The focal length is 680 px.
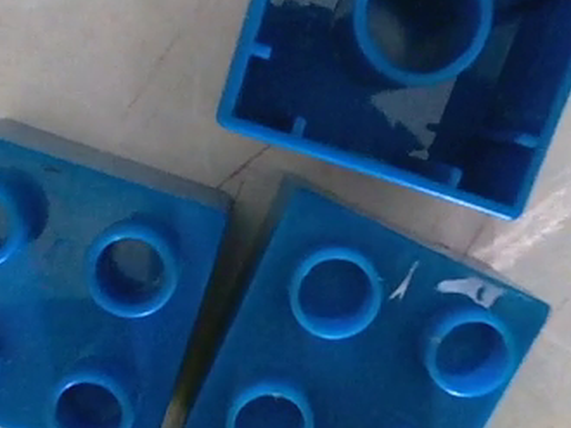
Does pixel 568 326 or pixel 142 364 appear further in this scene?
pixel 568 326

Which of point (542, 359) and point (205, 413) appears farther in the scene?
point (542, 359)

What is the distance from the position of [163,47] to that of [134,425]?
1.82 inches

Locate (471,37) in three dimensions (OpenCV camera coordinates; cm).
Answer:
(1.9, -1.7, 7.1)

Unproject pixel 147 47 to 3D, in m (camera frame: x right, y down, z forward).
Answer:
(-0.017, -0.021, 0.087)

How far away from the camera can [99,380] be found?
7.0 cm

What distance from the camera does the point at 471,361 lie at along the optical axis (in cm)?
7.6

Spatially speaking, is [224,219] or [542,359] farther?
[542,359]

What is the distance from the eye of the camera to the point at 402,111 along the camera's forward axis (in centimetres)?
8.8

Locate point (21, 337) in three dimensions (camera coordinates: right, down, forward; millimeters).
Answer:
(-29, 13, 72)

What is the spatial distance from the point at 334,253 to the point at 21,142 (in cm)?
3.5

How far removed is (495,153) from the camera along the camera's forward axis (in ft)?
0.262

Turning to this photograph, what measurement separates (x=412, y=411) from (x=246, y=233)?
32 millimetres

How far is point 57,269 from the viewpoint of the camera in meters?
0.072

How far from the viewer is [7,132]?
0.076m

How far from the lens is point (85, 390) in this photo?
0.075m

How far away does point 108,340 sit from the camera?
7.3 centimetres

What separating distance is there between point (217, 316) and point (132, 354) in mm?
17

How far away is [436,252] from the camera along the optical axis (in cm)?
7.5

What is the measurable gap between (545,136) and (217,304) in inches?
1.78

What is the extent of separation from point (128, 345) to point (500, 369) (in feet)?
0.135
